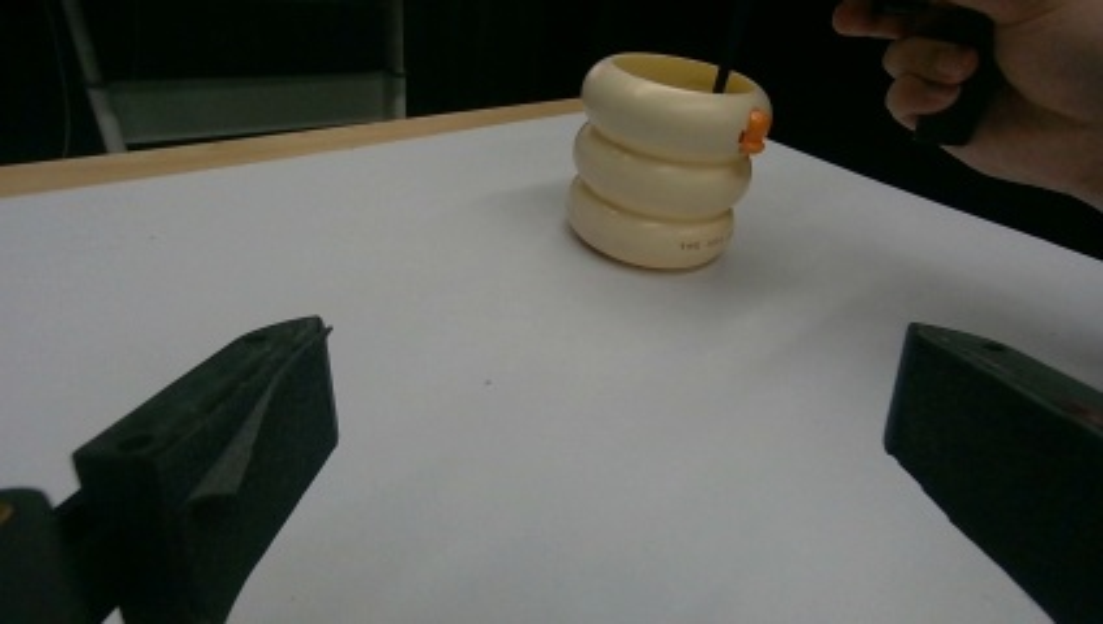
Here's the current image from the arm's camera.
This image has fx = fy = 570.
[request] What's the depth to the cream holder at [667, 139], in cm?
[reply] About 27.8 cm from the camera.
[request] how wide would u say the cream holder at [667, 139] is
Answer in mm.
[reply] 98 mm, roughly.
